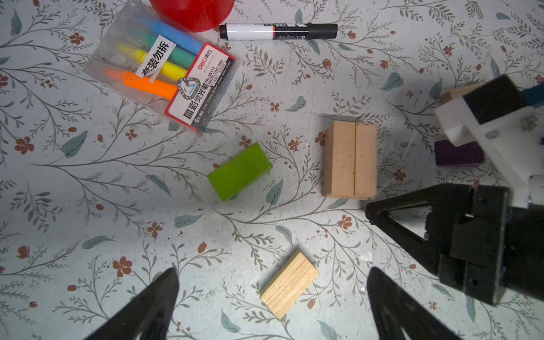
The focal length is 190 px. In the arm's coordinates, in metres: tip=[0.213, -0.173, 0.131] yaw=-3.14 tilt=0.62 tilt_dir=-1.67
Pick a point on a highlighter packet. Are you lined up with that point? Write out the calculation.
Highlighter packet: pixel (152, 60)
Where the gripper would land if it went straight down: (262, 236)
Error right in the picture ≈ -0.123 m
Error up in the picture ≈ 0.179 m
Picture right, in the arm's axes = (cos(yaw), sin(yaw)) = (cos(-3.14), sin(-3.14)) = (-1.000, -0.002)
Picture up, in the arm's axes = (-sin(yaw), cos(yaw)) = (0.002, -1.000)
Move = error right * picture right + error up * picture up = -0.123 * (-1.000, -0.002) + 0.179 * (0.002, -1.000) = (0.123, -0.179) m
New position = tip + move = (0.213, -0.173) + (0.123, -0.179) = (0.336, -0.352) m
Distance to move = sqrt(0.123^2 + (-0.179)^2) = 0.217 m
Lined up (within 0.02 m)? 0.217 >= 0.02, so no
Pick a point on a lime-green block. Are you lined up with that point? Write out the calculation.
Lime-green block: pixel (248, 167)
Where the gripper would land if it went straight down: (262, 236)
Error right in the picture ≈ -0.015 m
Error up in the picture ≈ 0.069 m
Picture right, in the arm's axes = (cos(yaw), sin(yaw)) = (cos(-3.14), sin(-3.14)) = (-1.000, -0.002)
Picture up, in the arm's axes = (-sin(yaw), cos(yaw)) = (0.002, -1.000)
Move = error right * picture right + error up * picture up = -0.015 * (-1.000, -0.002) + 0.069 * (0.002, -1.000) = (0.015, -0.069) m
New position = tip + move = (0.213, -0.173) + (0.015, -0.069) = (0.228, -0.242) m
Distance to move = sqrt(0.015^2 + (-0.069)^2) = 0.071 m
Lined up (within 0.02 m)? 0.071 >= 0.02, so no
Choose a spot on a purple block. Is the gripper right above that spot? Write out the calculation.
Purple block: pixel (467, 155)
Where the gripper would land if it went straight down: (262, 236)
Error right in the picture ≈ 0.238 m
Error up in the picture ≈ 0.086 m
Picture right, in the arm's axes = (cos(yaw), sin(yaw)) = (cos(-3.14), sin(-3.14)) = (-1.000, -0.002)
Picture up, in the arm's axes = (-sin(yaw), cos(yaw)) = (0.002, -1.000)
Move = error right * picture right + error up * picture up = 0.238 * (-1.000, -0.002) + 0.086 * (0.002, -1.000) = (-0.238, -0.086) m
New position = tip + move = (0.213, -0.173) + (-0.238, -0.086) = (-0.025, -0.259) m
Distance to move = sqrt((-0.238)^2 + (-0.086)^2) = 0.253 m
Lined up (within 0.02 m)? 0.253 >= 0.02, so no
